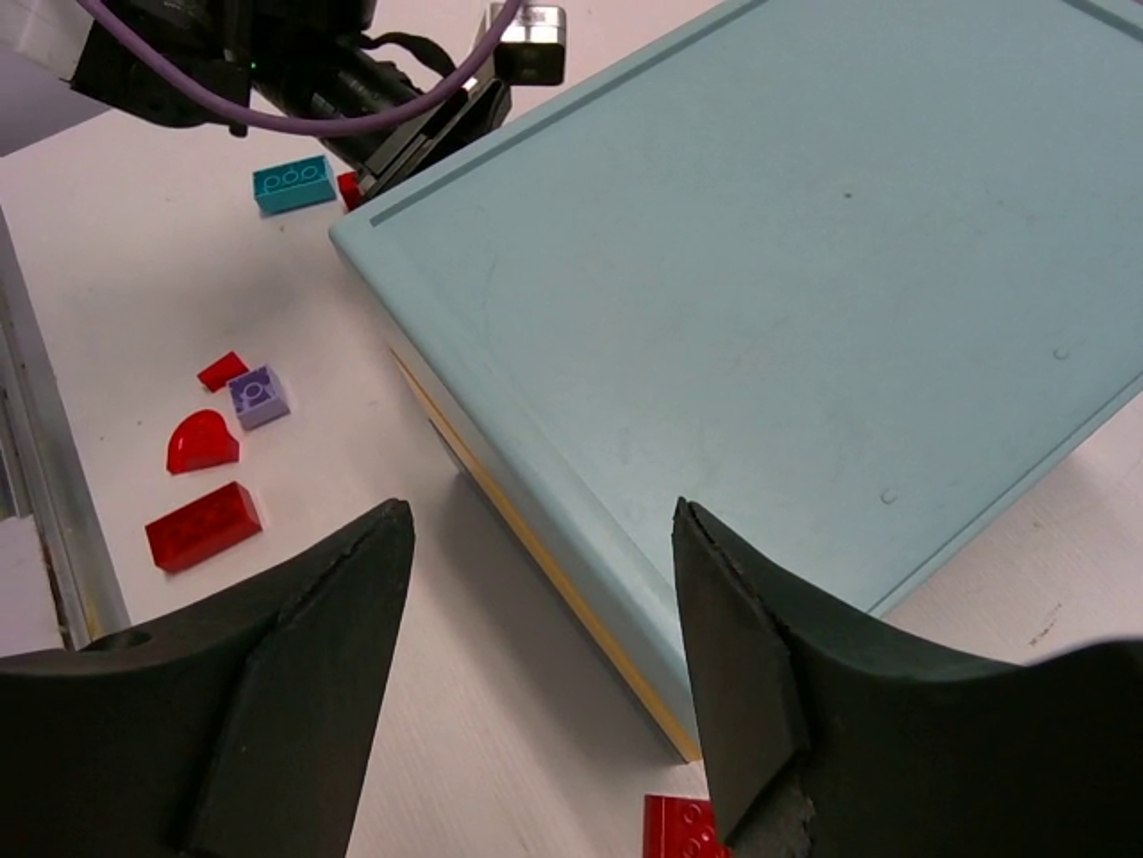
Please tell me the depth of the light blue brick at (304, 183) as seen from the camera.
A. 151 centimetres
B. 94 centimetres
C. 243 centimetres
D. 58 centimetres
D
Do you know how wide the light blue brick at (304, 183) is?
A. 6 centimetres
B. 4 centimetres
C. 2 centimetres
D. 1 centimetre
B
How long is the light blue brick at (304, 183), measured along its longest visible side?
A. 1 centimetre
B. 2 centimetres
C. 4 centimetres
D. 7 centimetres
D
